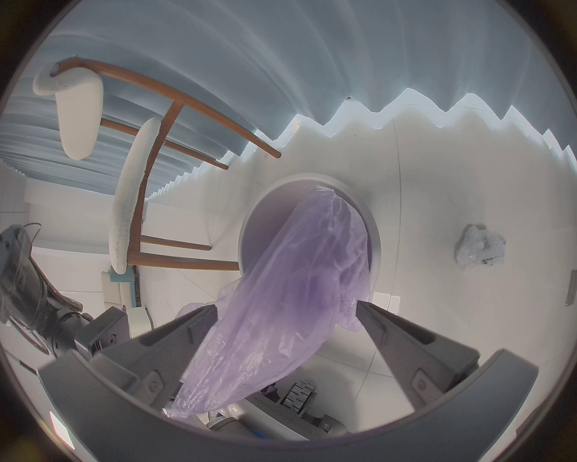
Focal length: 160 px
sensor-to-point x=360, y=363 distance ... 332 millimeters.
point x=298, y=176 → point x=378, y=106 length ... 357 millimeters.
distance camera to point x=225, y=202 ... 727 millimeters.
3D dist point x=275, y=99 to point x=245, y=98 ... 102 millimeters.
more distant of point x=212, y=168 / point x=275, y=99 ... Point x=212, y=168.
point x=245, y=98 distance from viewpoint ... 357 millimeters.
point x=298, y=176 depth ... 227 millimeters.
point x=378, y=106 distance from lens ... 316 millimeters.
